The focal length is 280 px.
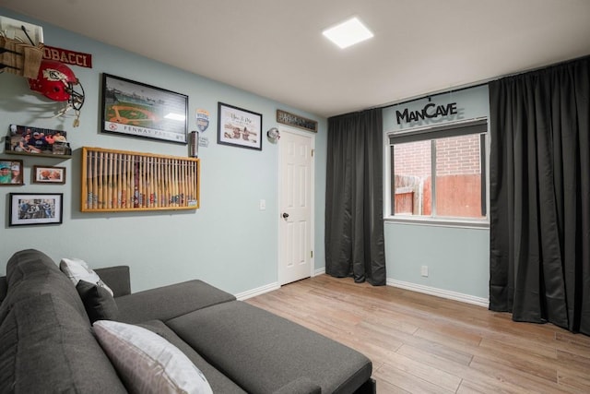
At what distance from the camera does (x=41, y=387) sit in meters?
0.55

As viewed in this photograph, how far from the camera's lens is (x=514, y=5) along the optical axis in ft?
6.18

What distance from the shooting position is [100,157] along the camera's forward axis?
7.50ft

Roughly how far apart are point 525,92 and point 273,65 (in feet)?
8.53

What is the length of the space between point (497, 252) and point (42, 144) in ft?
14.0

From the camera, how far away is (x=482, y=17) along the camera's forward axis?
201 cm

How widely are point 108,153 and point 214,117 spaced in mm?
1133

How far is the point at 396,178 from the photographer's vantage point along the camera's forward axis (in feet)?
13.3

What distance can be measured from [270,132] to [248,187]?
80 cm

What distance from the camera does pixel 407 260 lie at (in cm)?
379

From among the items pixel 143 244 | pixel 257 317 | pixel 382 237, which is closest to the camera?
pixel 257 317

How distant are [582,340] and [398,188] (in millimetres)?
2346

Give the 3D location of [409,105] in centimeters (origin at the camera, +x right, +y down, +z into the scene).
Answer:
(155, -123, 379)

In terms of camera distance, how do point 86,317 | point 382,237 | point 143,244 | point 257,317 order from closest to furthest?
point 86,317 → point 257,317 → point 143,244 → point 382,237

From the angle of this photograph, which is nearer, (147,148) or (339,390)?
(339,390)

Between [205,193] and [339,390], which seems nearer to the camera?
[339,390]

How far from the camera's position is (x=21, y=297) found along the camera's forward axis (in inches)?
35.3

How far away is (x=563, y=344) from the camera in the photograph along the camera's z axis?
2.37 meters

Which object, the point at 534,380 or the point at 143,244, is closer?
the point at 534,380

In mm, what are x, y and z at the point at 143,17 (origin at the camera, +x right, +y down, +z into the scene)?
(-1094, -1297, 2023)

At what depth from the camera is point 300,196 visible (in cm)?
422

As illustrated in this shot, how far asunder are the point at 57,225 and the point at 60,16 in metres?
1.52

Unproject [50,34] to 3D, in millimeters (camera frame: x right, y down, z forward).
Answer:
(-1830, -1213, 2098)
